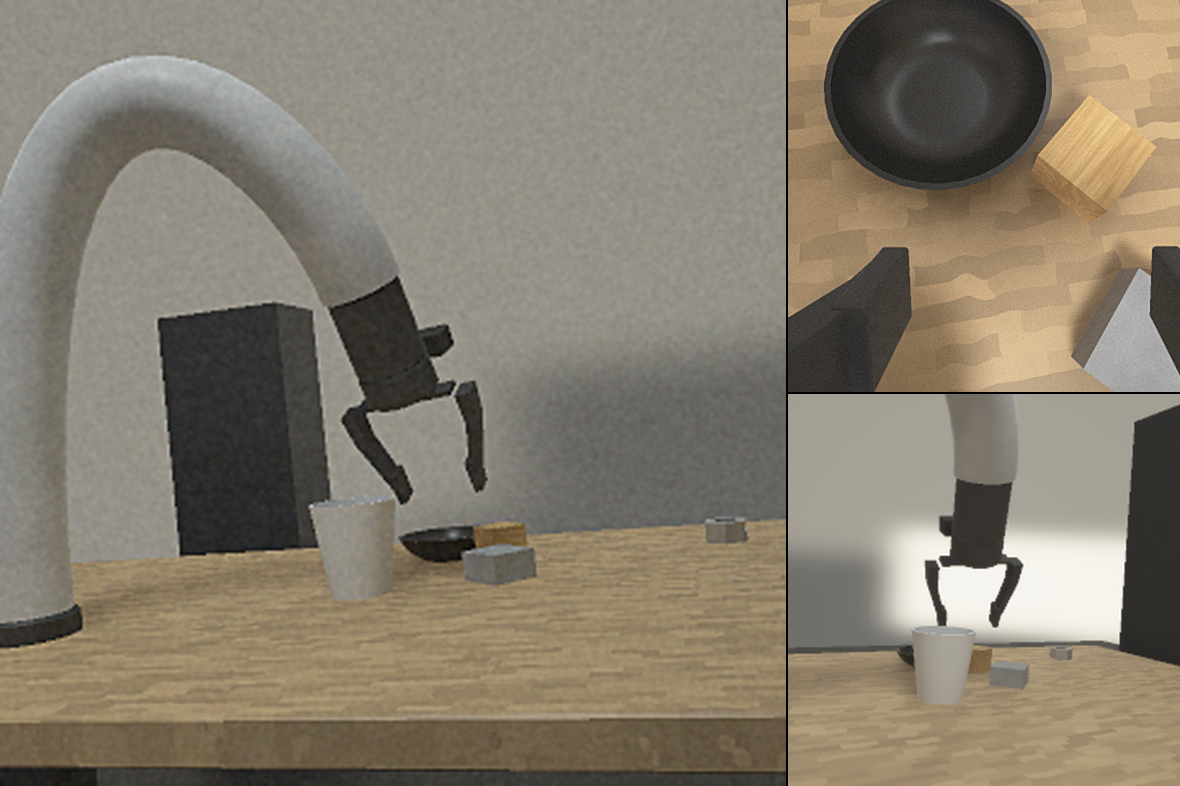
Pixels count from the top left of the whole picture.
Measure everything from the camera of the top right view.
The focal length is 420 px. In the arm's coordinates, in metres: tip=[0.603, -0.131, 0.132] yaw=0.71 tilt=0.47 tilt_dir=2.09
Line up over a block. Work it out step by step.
Block: pixel (1129, 342)
Where the gripper would land: (1013, 278)
Offset right in the picture ≈ 0.045 m
Offset up in the picture ≈ -0.024 m
Picture right, in the arm's axes = (cos(yaw), sin(yaw)) = (cos(0.71), sin(0.71)) = (0.758, 0.652)
Picture up, in the arm's axes = (-sin(yaw), cos(yaw)) = (-0.652, 0.758)
Move = offset right · picture right + offset up · picture up = 0.045 · (0.758, 0.652) + (-0.024) · (-0.652, 0.758) = (0.050, 0.011) m
Goal = tip + move = (0.603, -0.131) + (0.050, 0.011) = (0.653, -0.120) m
Length of the move = √(0.050² + 0.011²) = 0.051 m
Lined up to begin with (within 0.02 m)? 0.051 ≥ 0.02, so no
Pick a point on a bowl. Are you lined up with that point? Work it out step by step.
Bowl: pixel (937, 87)
Where the gripper would land: (1013, 278)
Offset right in the picture ≈ -0.042 m
Offset up in the picture ≈ 0.097 m
Picture right, in the arm's axes = (cos(yaw), sin(yaw)) = (cos(0.71), sin(0.71)) = (0.758, 0.652)
Picture up, in the arm's axes = (-sin(yaw), cos(yaw)) = (-0.652, 0.758)
Move = offset right · picture right + offset up · picture up = -0.042 · (0.758, 0.652) + 0.097 · (-0.652, 0.758) = (-0.095, 0.046) m
Goal = tip + move = (0.603, -0.131) + (-0.095, 0.046) = (0.508, -0.085) m
Length of the move = √((-0.095)² + 0.046²) = 0.106 m
Lined up (within 0.02 m)? 0.106 ≥ 0.02, so no
